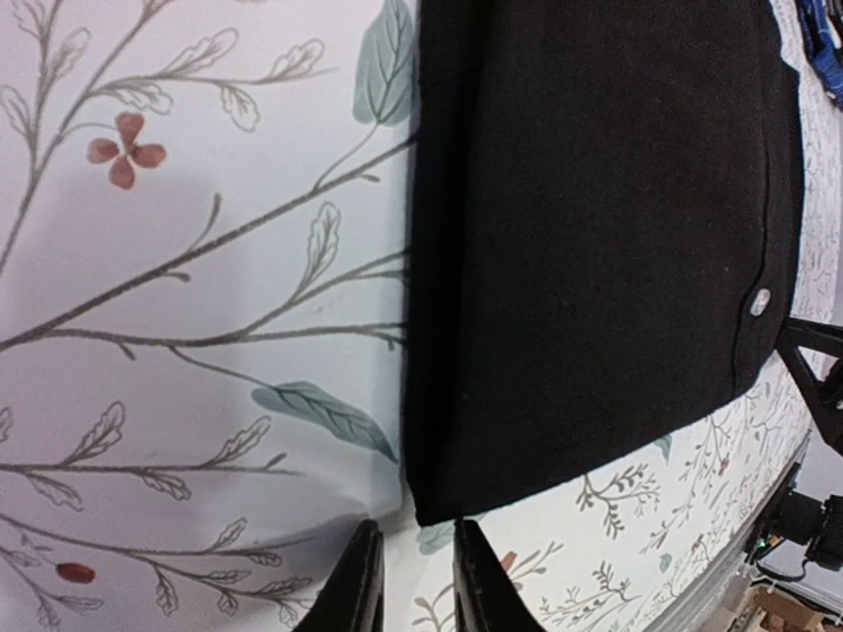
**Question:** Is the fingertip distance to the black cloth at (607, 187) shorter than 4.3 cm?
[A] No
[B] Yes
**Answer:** [A] No

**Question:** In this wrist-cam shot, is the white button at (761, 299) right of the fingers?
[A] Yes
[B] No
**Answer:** [A] Yes

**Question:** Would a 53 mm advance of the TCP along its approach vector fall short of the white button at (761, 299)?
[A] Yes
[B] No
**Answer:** [A] Yes

